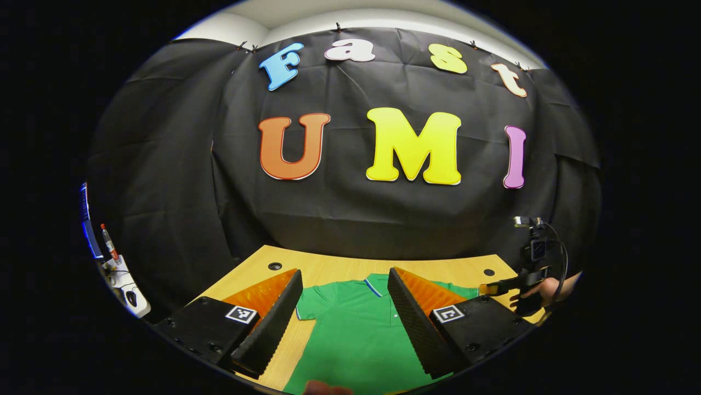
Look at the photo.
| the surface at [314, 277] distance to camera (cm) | 50.4 |
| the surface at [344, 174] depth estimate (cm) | 58.3 |
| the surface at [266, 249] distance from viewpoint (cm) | 65.6 |
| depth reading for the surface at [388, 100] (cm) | 50.3 |
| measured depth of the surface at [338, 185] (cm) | 59.3 |
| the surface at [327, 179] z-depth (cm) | 59.9 |
